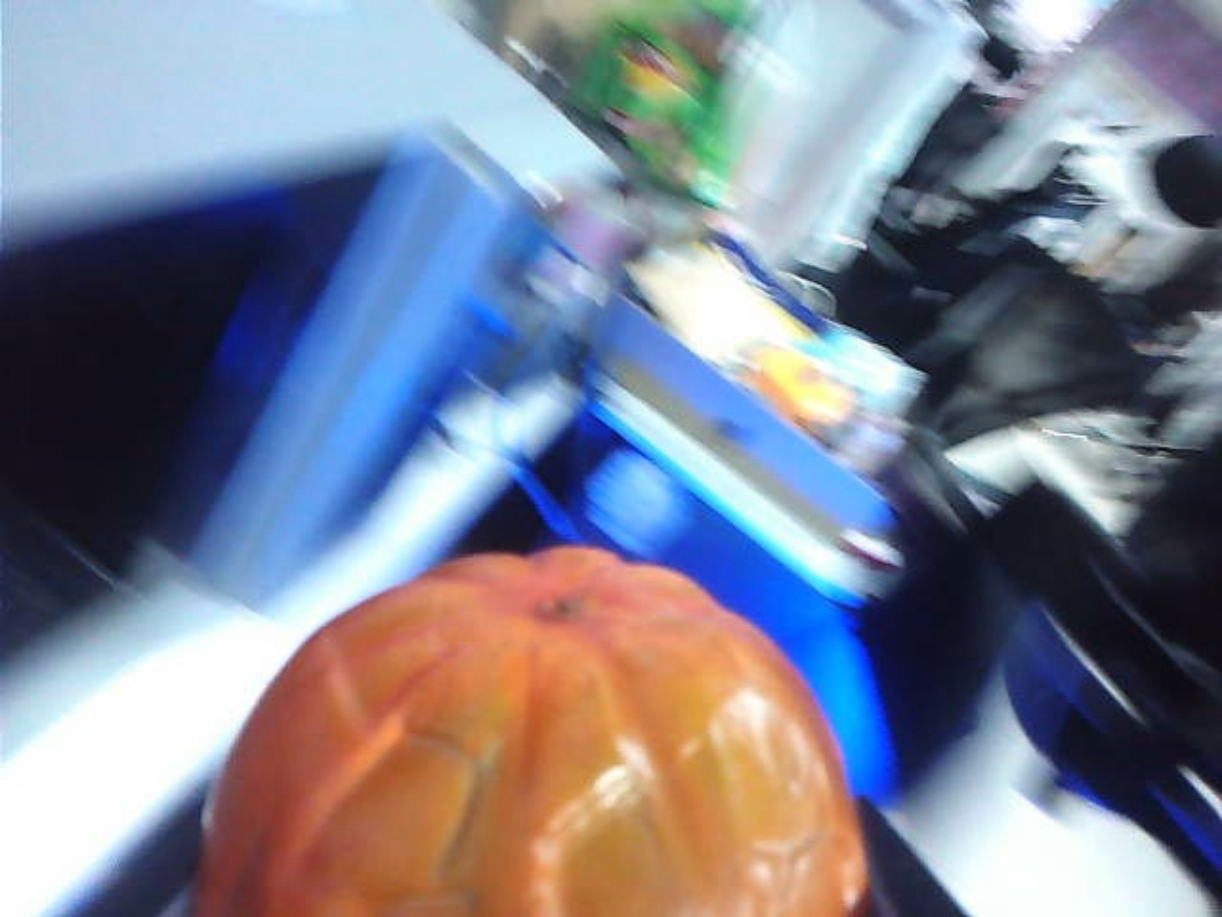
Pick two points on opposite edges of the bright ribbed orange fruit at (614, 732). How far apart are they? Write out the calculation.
Physical span ≈ 5.8 cm
Edges: (243, 732), (827, 732)
Apparent span = 827 - 243 = 584 px
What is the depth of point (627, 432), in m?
0.74
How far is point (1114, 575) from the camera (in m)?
0.21
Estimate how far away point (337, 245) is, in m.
0.27
